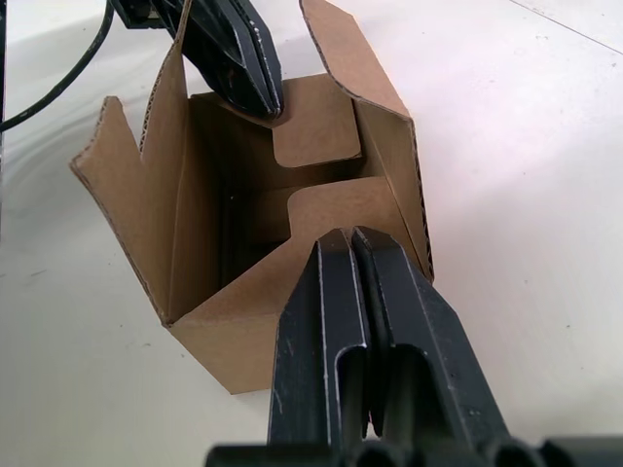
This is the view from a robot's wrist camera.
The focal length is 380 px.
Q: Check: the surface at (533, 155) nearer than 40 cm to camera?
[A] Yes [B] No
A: A
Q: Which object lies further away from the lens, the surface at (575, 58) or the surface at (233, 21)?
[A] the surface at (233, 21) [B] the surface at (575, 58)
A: B
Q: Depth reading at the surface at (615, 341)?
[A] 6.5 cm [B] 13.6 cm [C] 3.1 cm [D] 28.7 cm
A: B
